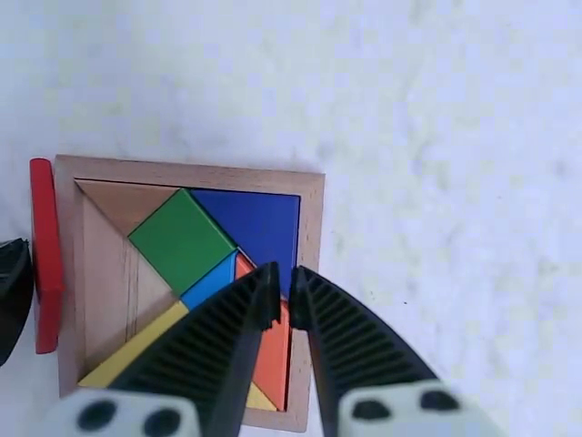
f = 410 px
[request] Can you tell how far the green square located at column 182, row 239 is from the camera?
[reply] Roughly 18.8 cm.
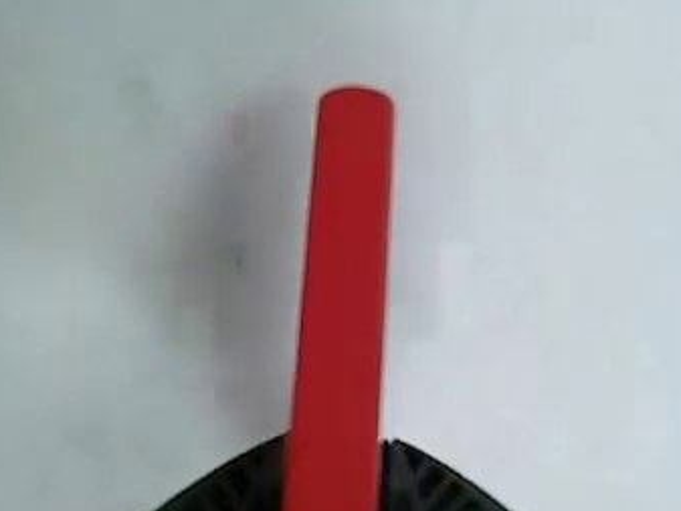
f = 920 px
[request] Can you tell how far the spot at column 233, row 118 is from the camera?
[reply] Roughly 14.6 cm.
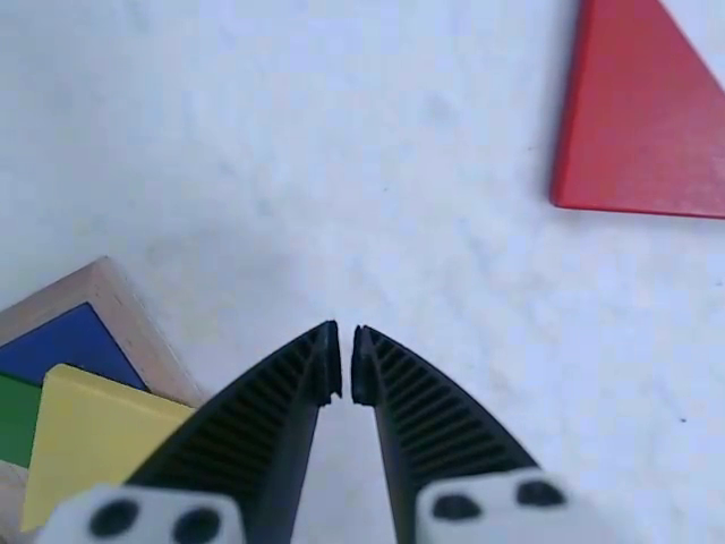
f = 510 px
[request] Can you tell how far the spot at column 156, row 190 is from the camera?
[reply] Roughly 15.7 cm.
